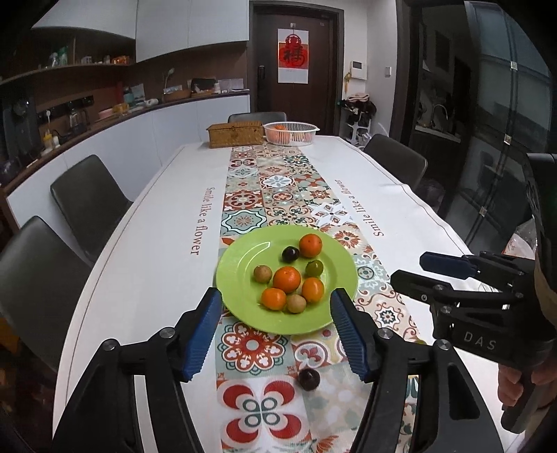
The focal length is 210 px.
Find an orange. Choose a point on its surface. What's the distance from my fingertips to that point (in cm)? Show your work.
Where the fingertips would meet: at (275, 292), depth ≈ 13.1 cm
Orange: at (287, 279), depth ≈ 29.3 cm
Forward = object depth - fingertip depth = 29.3 - 13.1 = 16.2 cm
Right of the fingertips ≈ 1.6 cm
Down from the fingertips ≈ 2.4 cm
Straight-line distance = √(forward² + right² + down²) = √(16.2² + 1.6² + 2.4²) = 16.5 cm
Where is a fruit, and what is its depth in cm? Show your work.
Location: (310, 244)
Edge pixels: (298, 245), (322, 245)
Apparent size = 322 - 298 = 24 px
Physical size ≈ 3.9 cm
Distance = focal length × physical size / apparent size = 210 × 3.9 / 24 = 34.1 cm
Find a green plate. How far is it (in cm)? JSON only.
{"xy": [261, 246], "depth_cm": 38.1}
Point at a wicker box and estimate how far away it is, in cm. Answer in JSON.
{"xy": [244, 132], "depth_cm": 89.1}
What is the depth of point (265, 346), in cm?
25.0
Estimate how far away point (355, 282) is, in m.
0.303
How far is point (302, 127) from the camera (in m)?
1.021
